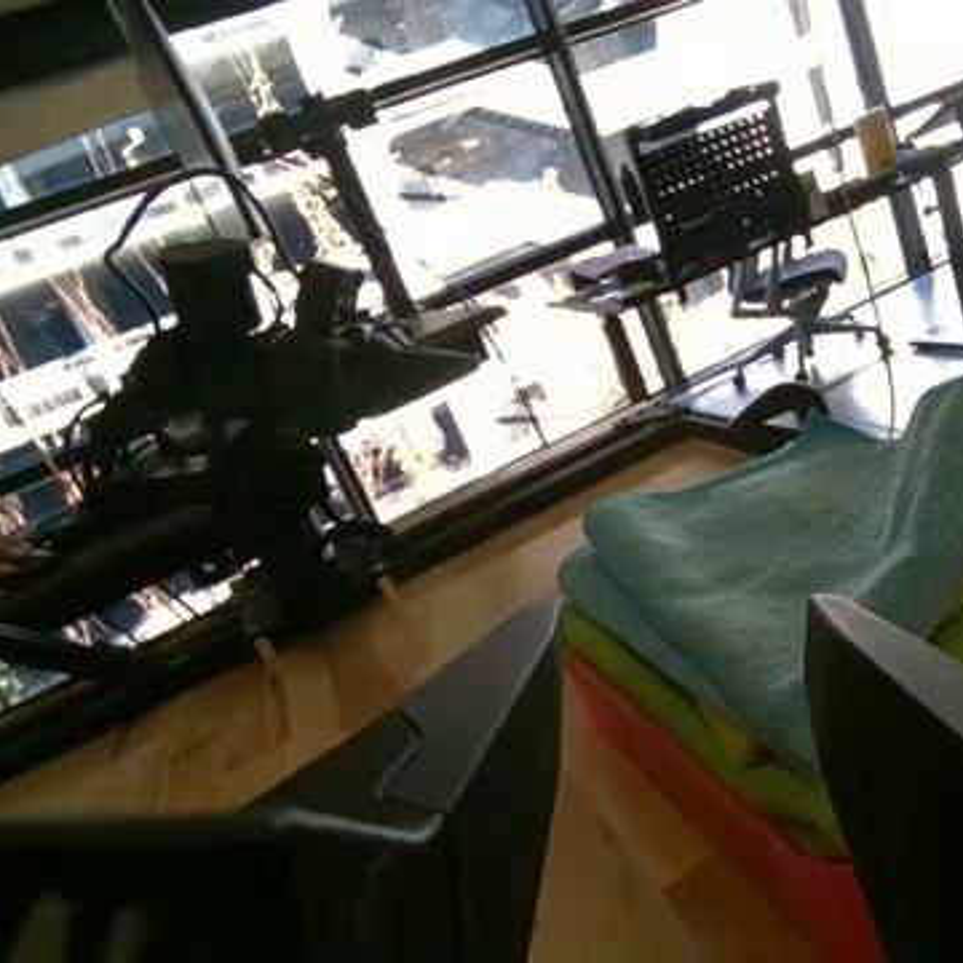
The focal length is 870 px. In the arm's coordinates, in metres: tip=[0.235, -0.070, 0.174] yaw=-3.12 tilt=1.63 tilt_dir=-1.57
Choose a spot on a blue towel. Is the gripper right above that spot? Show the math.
Blue towel: at (854, 517)
Going straight down, the gripper lands: below the picture
Error right in the picture ≈ 0.061 m
Error up in the picture ≈ 0.230 m
Picture right, in the arm's axes = (cos(yaw), sin(yaw)) = (cos(-3.12), sin(-3.12)) = (-1.000, -0.022)
Picture up, in the arm's axes = (-sin(yaw), cos(yaw)) = (0.022, -1.000)
Move = error right × picture right + error up × picture up = 0.061 × (-1.000, -0.022) + 0.230 × (0.022, -1.000) = (-0.056, -0.231) m
Goal = tip + move = (0.235, -0.070) + (-0.056, -0.231) = (0.179, -0.301) m
Distance to move = √((-0.056)² + (-0.231)²) = 0.238 m
Lined up (within 0.02 m)? 0.238 ≥ 0.02, so no
